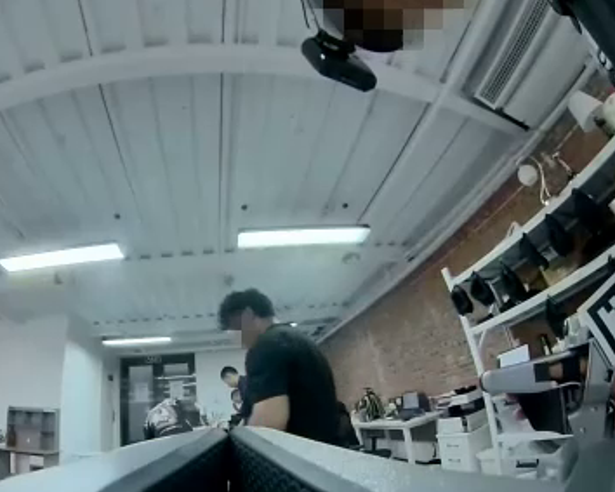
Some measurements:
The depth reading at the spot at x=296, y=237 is 2.36 meters.
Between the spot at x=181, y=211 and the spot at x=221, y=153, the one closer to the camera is the spot at x=221, y=153.
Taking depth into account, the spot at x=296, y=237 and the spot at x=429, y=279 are 2.10 meters apart.
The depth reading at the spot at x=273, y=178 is 2.25 meters.
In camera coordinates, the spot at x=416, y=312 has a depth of 3.65 meters.
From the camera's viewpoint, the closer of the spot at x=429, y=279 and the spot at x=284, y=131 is the spot at x=284, y=131.
